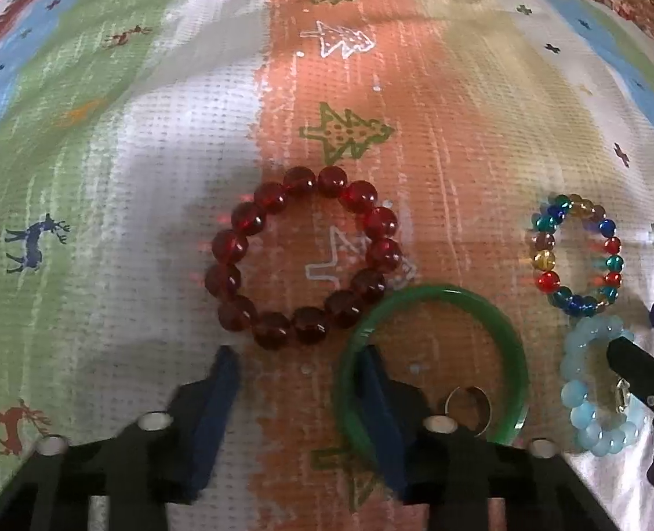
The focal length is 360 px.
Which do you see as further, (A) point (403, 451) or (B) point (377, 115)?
(B) point (377, 115)

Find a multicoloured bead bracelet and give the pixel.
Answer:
[547, 283]

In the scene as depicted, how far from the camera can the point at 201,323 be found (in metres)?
0.116

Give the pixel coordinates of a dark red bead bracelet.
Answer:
(228, 242)

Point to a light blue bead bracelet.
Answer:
(581, 352)

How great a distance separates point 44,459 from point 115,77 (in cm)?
19.7

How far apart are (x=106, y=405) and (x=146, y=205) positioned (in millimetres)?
79

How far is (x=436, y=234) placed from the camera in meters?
0.139

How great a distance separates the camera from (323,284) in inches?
5.02

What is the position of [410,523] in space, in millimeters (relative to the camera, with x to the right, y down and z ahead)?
(31, 88, 97)

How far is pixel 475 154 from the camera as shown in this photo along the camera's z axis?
0.155 meters

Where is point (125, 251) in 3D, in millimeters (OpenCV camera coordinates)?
(-77, -6, 121)

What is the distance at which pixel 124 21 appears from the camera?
0.182 metres

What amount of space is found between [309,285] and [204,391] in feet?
0.179

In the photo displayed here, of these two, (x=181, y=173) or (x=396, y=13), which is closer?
(x=181, y=173)

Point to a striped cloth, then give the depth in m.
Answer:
[105,248], 0.121 m

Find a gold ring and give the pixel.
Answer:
[468,403]

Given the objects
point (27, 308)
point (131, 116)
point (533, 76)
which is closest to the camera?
point (27, 308)

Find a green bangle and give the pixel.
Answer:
(512, 352)

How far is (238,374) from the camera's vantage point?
108 millimetres

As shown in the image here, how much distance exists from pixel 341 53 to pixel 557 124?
136 mm

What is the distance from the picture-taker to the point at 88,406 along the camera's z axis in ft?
0.321

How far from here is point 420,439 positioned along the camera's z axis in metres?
0.073
